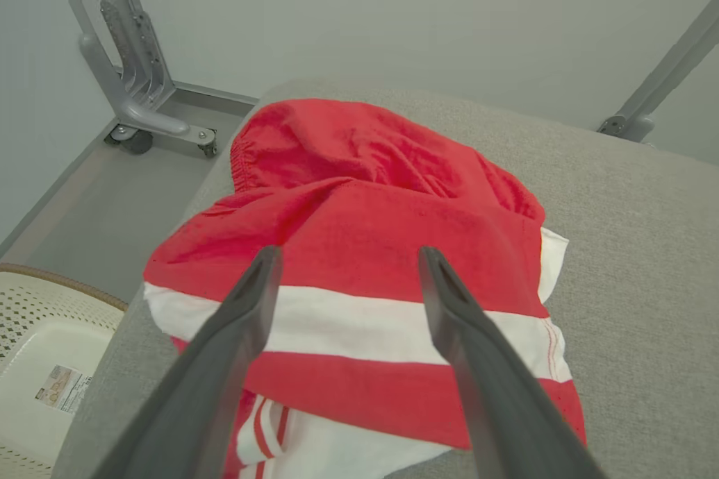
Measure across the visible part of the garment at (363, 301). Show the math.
True size ≈ 27.1 cm
Edge pixels: (318, 100), (400, 466)
Size in pixels = √((400 - 318)² + (466 - 100)²) = 375 px
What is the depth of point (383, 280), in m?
0.179
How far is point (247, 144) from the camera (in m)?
0.299
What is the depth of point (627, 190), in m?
0.324
